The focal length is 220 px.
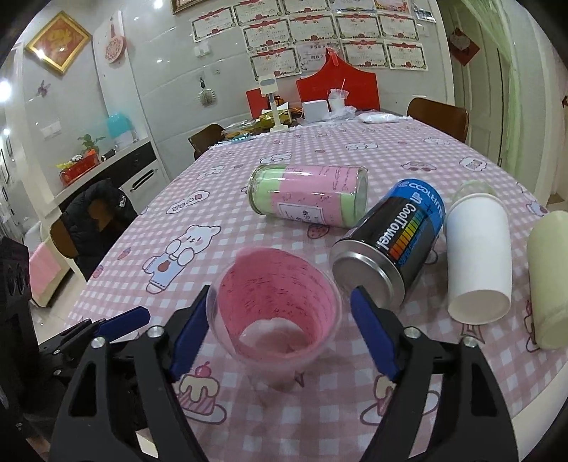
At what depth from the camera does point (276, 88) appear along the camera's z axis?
0.677 metres

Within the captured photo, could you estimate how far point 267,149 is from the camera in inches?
23.14

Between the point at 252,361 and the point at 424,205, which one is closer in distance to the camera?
the point at 252,361

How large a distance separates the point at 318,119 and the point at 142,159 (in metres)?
1.157

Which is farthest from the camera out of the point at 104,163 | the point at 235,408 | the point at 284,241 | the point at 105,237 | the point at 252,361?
the point at 104,163

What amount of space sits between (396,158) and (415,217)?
0.303 meters

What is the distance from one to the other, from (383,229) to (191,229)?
0.915ft

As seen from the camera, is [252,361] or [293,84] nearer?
[252,361]

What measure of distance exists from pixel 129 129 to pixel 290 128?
123.7 centimetres

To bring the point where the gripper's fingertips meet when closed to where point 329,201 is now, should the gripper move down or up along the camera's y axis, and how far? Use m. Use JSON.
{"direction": "up", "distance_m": 0.067}

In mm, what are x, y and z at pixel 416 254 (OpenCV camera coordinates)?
(90, 15, 128)

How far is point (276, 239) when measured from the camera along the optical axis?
25.6cm

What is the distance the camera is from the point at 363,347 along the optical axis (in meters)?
0.134

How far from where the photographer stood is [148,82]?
1.023 metres

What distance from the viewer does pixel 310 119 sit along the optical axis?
0.844 m

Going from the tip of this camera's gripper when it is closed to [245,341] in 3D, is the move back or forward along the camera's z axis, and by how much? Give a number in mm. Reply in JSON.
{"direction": "forward", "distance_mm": 30}

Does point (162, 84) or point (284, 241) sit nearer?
point (284, 241)

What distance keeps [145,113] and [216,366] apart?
1.671 m

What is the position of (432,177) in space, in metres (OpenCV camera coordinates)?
(0.249, -0.091, 0.294)

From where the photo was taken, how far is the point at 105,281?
0.258 meters

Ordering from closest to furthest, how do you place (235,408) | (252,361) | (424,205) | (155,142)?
(252,361) < (235,408) < (424,205) < (155,142)

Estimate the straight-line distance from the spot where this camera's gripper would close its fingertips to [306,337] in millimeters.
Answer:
48

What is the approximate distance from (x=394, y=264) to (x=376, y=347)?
5.6 cm

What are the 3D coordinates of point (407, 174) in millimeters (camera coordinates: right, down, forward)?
(209, -97, 316)

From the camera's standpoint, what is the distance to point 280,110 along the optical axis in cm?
84.4

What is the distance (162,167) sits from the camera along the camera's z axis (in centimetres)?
139.5

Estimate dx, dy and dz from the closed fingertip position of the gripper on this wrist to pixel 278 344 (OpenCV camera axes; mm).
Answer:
(-4, 48, 23)
